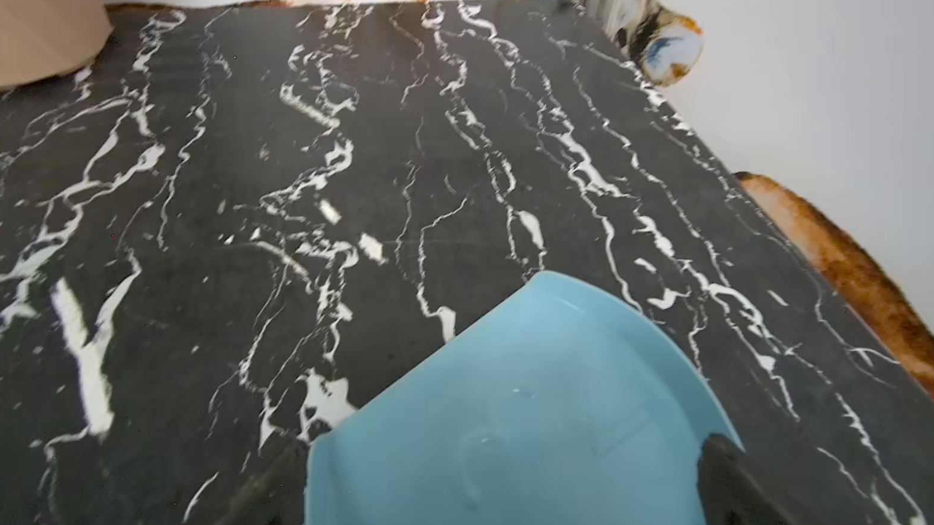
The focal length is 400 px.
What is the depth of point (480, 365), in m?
0.17
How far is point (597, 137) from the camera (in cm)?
29.7
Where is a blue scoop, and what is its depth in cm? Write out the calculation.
Pixel: (514, 464)
Edge pixels: (338, 426), (732, 426)
Apparent size = 732 - 338 = 394 px
True size ≈ 14.7 cm
Distance from the camera = focal length × true size / apparent size = 400 × 14.7 / 394 = 14.9 cm
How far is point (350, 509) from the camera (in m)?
0.13
